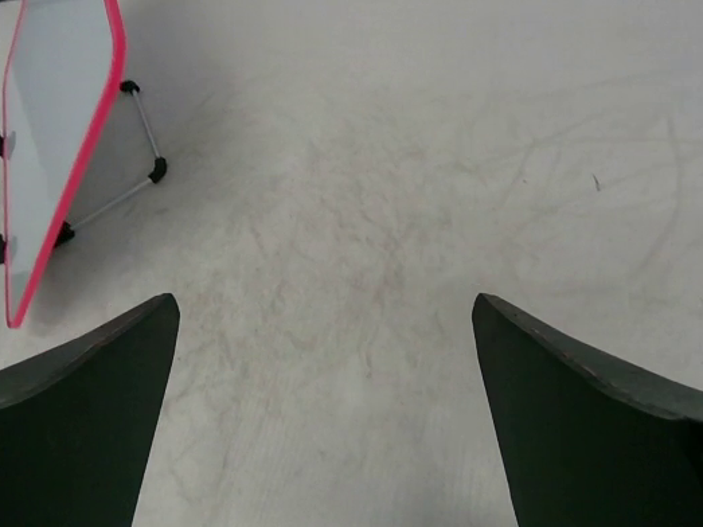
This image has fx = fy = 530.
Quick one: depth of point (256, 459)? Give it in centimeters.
34.4
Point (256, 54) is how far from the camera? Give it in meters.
0.518
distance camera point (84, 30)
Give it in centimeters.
32.1
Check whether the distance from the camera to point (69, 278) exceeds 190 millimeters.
Yes.
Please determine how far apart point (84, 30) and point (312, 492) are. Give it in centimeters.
32.5
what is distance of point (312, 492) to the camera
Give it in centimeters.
32.6
